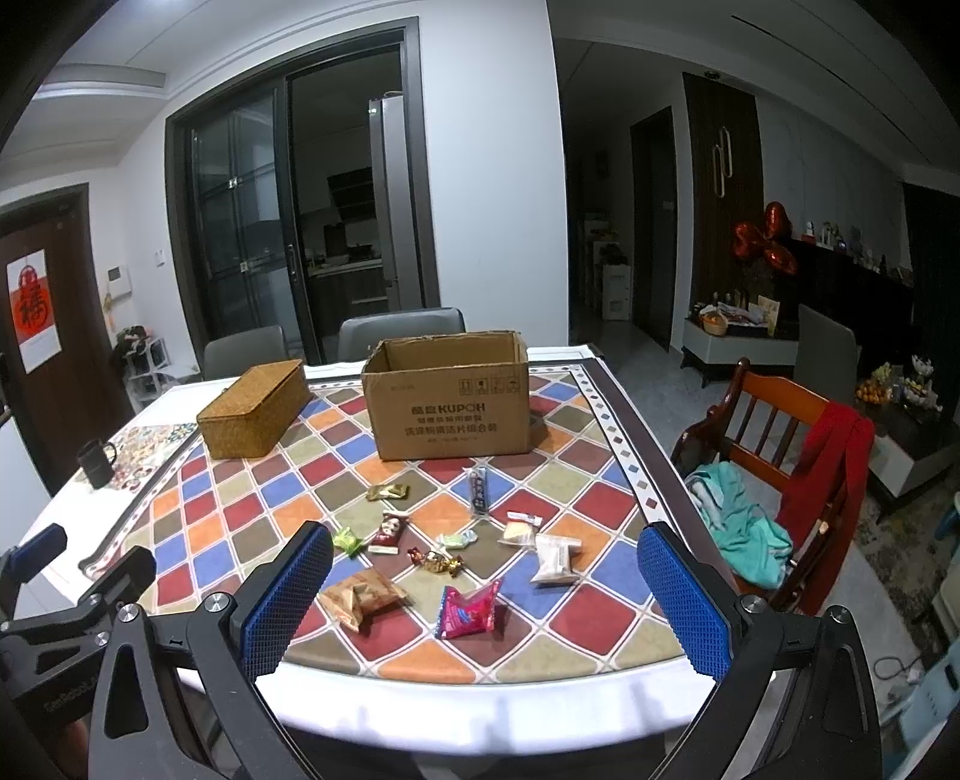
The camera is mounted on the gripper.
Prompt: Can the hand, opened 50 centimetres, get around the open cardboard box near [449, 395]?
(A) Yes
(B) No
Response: A

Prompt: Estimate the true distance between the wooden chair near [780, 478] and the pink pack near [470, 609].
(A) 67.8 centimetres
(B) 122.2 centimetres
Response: A

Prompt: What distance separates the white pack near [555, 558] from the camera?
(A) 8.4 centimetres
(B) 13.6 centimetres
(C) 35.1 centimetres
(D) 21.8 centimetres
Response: C

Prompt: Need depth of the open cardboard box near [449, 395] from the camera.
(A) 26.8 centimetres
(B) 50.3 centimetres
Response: B

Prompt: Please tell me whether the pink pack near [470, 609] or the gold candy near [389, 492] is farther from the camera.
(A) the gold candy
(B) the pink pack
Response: A

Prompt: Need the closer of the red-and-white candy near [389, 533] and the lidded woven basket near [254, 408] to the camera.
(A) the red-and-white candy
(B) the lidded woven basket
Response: A

